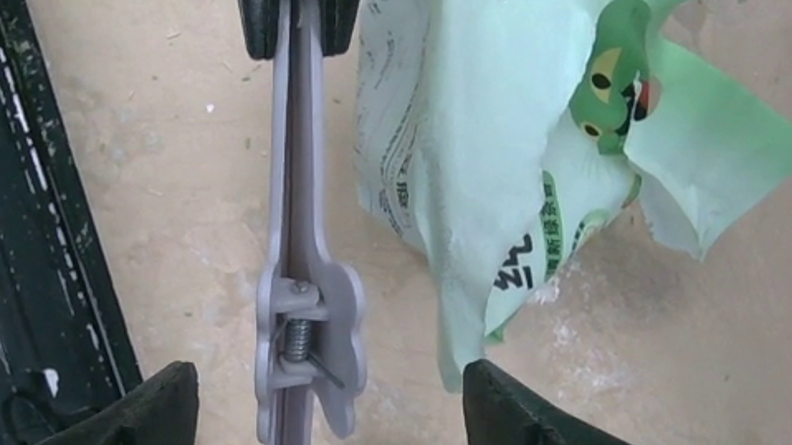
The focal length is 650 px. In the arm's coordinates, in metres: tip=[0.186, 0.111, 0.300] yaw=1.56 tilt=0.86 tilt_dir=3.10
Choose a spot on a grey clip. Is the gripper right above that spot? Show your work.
Grey clip: at (311, 295)
Where the gripper would land: (330, 370)
Error right in the image ≈ -0.004 m
Error up in the image ≈ 0.018 m
Image right, in the arm's axes = (cos(yaw), sin(yaw)) = (cos(1.56), sin(1.56)) = (0.011, 1.000)
Image up, in the arm's axes = (-sin(yaw), cos(yaw)) = (-1.000, 0.011)
Move = error right × image right + error up × image up = -0.004 × (0.011, 1.000) + 0.018 × (-1.000, 0.011) = (-0.018, -0.004) m
Target = tip + move = (0.186, 0.111) + (-0.018, -0.004) = (0.168, 0.107) m
Length of the move = √((-0.018)² + (-0.004)²) = 0.018 m
Lined up (within 0.02 m)? 0.018 < 0.02, so yes
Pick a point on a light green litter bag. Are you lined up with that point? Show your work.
Light green litter bag: at (528, 105)
Where the gripper would land: (330, 370)
Error right in the image ≈ 0.083 m
Error up in the image ≈ 0.091 m
Image right, in the arm's axes = (cos(yaw), sin(yaw)) = (cos(1.56), sin(1.56)) = (0.011, 1.000)
Image up, in the arm's axes = (-sin(yaw), cos(yaw)) = (-1.000, 0.011)
Move = error right × image right + error up × image up = 0.083 × (0.011, 1.000) + 0.091 × (-1.000, 0.011) = (-0.090, 0.084) m
Target = tip + move = (0.186, 0.111) + (-0.090, 0.084) = (0.096, 0.195) m
Length of the move = √((-0.090)² + 0.084²) = 0.123 m
Lined up (within 0.02 m)? 0.123 ≥ 0.02, so no
